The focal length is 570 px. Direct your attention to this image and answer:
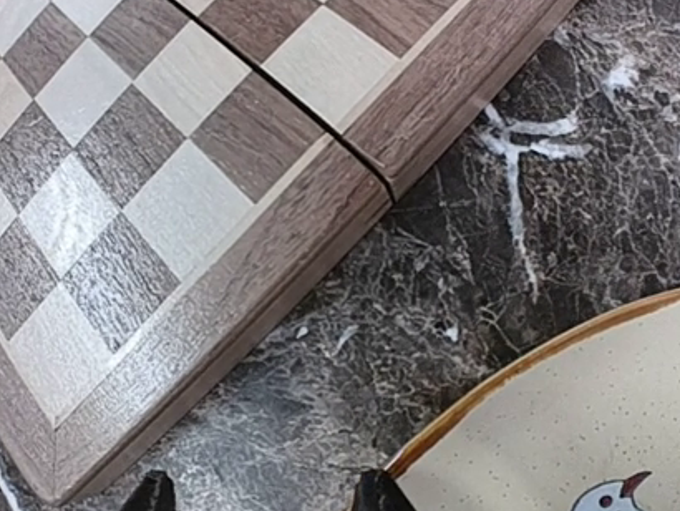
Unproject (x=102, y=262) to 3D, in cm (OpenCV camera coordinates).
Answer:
(-7.0, 0.3, 15.8)

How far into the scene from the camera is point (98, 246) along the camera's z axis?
16.0 centimetres

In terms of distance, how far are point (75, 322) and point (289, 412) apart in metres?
0.070

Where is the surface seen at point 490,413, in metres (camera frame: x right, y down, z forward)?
(0.037, 0.039, 0.133)

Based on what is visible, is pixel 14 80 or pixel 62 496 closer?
pixel 62 496

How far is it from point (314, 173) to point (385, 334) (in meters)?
0.052

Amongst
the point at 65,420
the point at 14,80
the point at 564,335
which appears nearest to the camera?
the point at 564,335

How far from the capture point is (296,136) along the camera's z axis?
153 millimetres

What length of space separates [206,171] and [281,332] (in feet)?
0.176

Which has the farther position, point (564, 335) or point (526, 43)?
point (526, 43)

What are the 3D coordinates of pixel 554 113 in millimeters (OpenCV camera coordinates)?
(69, -43, 168)

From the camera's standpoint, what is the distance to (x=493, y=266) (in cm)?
16.4

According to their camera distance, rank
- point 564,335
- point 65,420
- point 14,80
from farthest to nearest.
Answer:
point 14,80, point 65,420, point 564,335

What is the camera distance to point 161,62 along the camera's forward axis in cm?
16.6

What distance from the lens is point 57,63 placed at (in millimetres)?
175

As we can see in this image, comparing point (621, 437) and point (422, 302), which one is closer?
point (621, 437)

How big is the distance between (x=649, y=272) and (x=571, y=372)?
0.156 ft

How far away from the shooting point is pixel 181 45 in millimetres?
165

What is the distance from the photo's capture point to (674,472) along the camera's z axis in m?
0.135

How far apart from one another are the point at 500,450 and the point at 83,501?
0.457 feet

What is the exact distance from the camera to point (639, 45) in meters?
0.165

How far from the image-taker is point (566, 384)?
135 millimetres

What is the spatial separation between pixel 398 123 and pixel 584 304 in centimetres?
7.6
